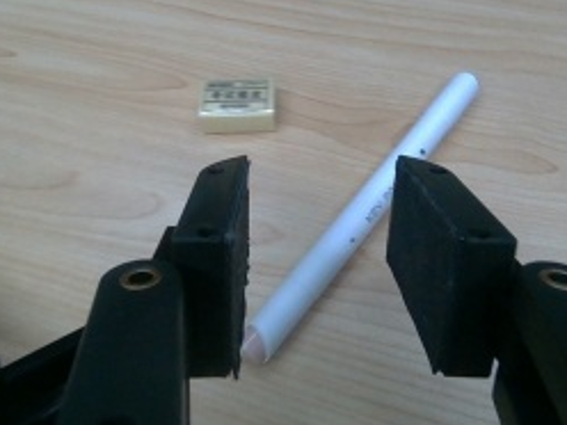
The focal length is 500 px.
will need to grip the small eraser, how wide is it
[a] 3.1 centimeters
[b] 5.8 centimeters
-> a
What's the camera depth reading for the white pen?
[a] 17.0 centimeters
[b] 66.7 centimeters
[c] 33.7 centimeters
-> a
